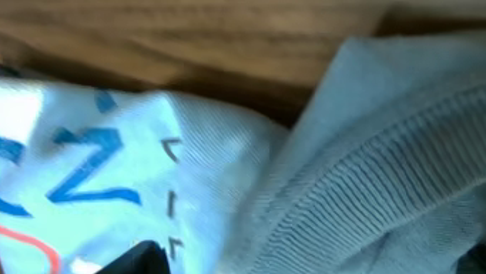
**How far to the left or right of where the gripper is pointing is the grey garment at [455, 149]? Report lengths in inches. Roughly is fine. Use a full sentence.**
I need to move sideways to line up with the grey garment at [455, 149], and the move is 1 inch to the right.

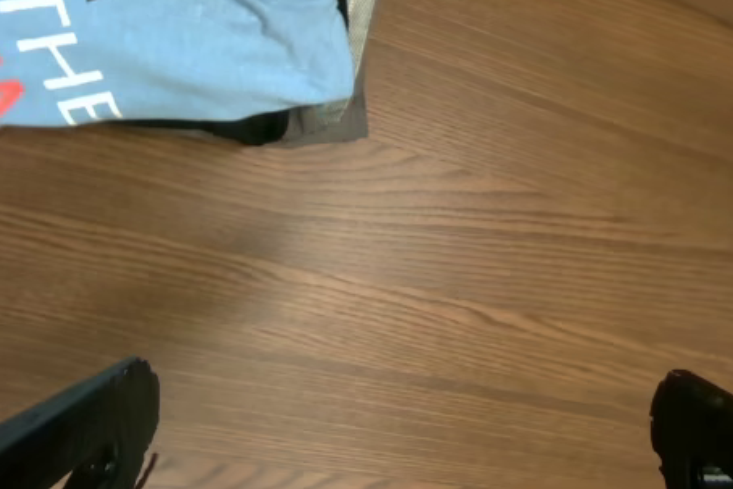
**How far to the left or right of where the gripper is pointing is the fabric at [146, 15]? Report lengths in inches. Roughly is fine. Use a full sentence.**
I need to move sideways to line up with the fabric at [146, 15], and the move is 6 inches to the left.

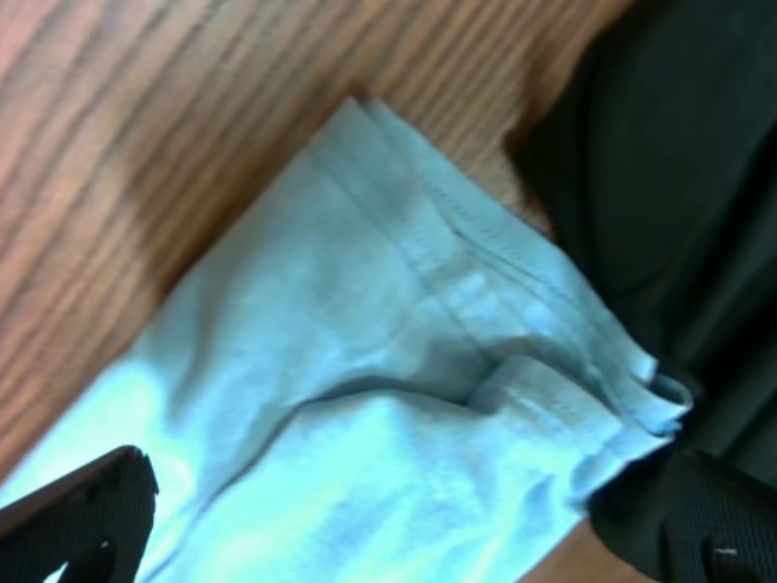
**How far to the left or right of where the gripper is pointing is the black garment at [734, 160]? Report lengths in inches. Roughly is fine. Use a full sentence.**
I need to move sideways to line up with the black garment at [734, 160], and the move is 3 inches to the right.

